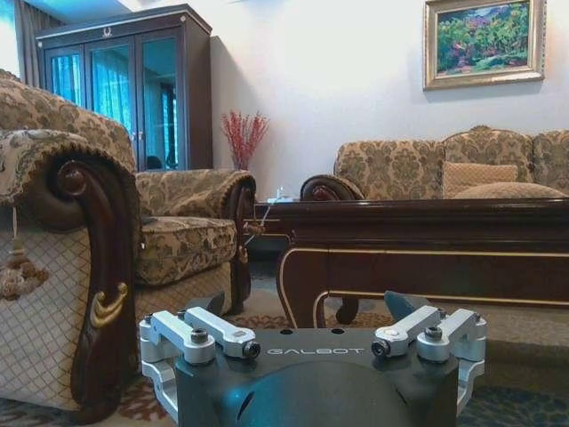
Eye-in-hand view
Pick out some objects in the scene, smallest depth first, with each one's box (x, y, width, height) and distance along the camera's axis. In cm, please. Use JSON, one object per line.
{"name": "beige tassel", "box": [0, 207, 49, 93], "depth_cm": 60.9}
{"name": "dark wooden coffee table", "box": [265, 199, 304, 128], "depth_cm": 66.9}
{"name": "patterned armchair", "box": [0, 72, 255, 350], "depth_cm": 79.9}
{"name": "beige cushion", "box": [136, 216, 100, 70], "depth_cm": 101.7}
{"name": "patterned sofa", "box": [301, 126, 268, 272], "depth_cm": 117.6}
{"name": "beige cushion", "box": [454, 182, 112, 16], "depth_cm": 176.5}
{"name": "beige cushion", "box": [443, 162, 75, 36], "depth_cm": 221.9}
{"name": "gold framed painting", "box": [423, 0, 124, 90], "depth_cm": 252.2}
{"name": "dark wooden cabinet", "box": [36, 4, 176, 167], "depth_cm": 284.6}
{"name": "red branch decoration", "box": [221, 110, 48, 60], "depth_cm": 289.7}
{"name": "curtain", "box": [11, 0, 52, 86], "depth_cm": 313.9}

